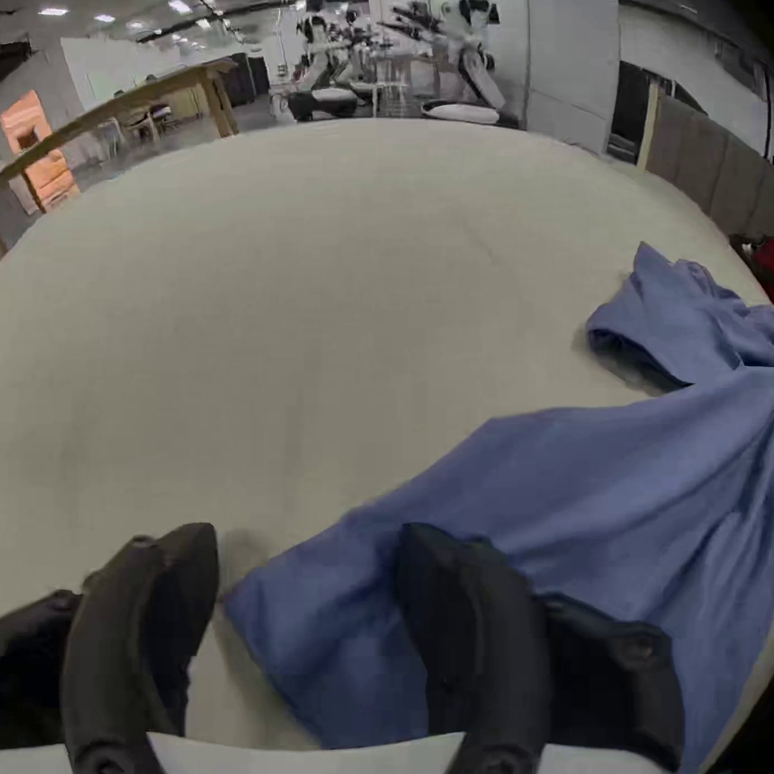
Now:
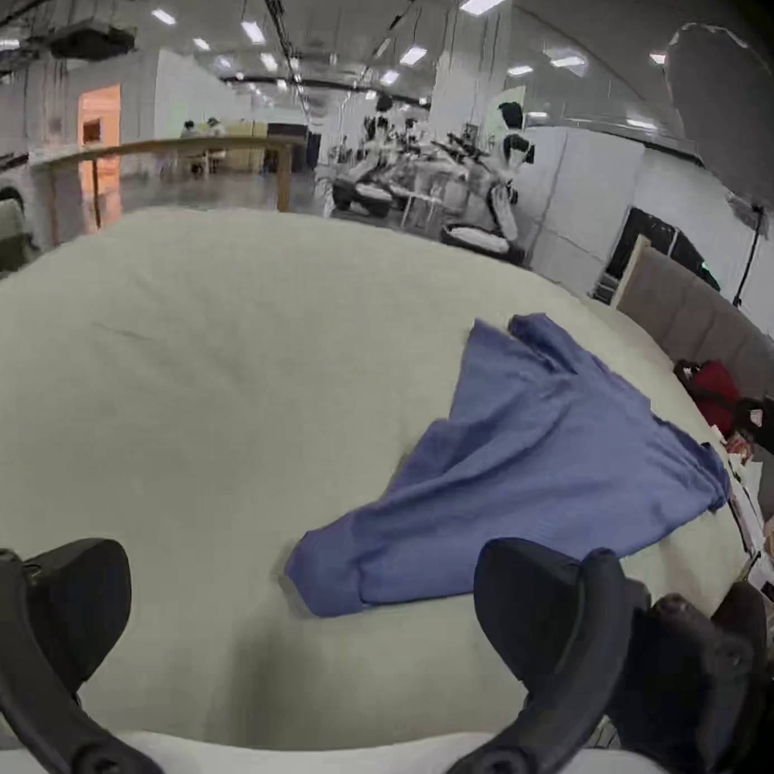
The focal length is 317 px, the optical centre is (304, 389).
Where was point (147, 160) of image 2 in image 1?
[89, 143]
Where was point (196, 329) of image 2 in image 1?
[29, 384]
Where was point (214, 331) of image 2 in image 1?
[44, 381]
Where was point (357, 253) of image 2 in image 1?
[288, 155]
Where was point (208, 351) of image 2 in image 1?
[29, 426]
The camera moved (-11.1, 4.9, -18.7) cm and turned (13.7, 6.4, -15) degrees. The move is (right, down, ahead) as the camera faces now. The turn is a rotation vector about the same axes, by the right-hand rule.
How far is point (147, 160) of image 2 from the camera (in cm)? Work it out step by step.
Match in image 1: (89, 143)
Lens distortion: too large to triangulate
Depth by eye ≈ 473.3 cm
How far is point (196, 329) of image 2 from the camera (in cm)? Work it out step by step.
Match in image 1: (29, 384)
Lens distortion: too large to triangulate
Depth by eye ≈ 35.7 cm
